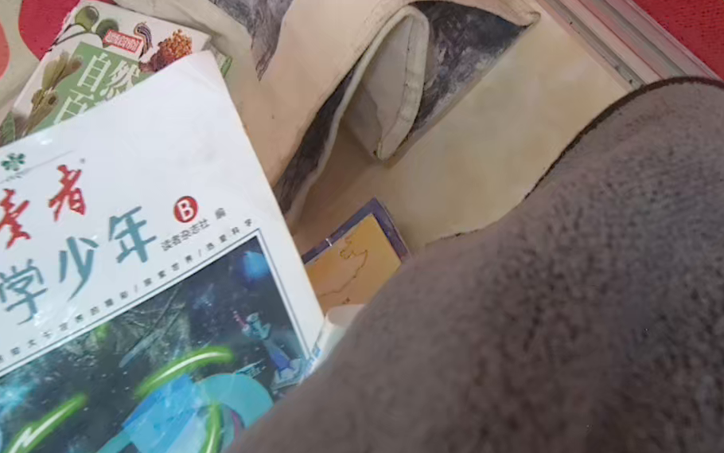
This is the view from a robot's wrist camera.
[request] Find the depth of point (126,332).
[reply] 23.5 centimetres.
[request] How far away does point (35,34) sit from the point where this was shot?
[reply] 60.3 centimetres.
[request] I want to know how far point (149,390) is from the camera.
[reply] 23.1 centimetres.
[request] What's the camera's distance to point (422,198)?
[reply] 37.7 centimetres.
[request] How far from the camera would you say point (154,166) is?
[reply] 24.9 centimetres.
